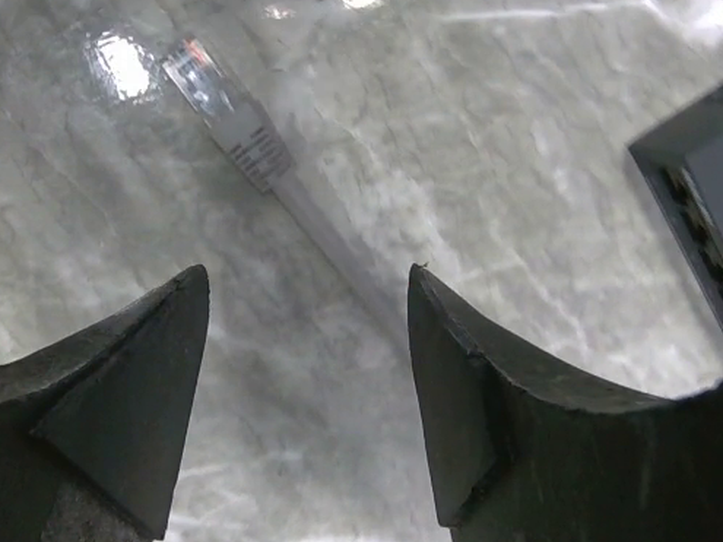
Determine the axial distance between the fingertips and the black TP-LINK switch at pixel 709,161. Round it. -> 0.02 meters
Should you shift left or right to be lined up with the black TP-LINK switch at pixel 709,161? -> Right
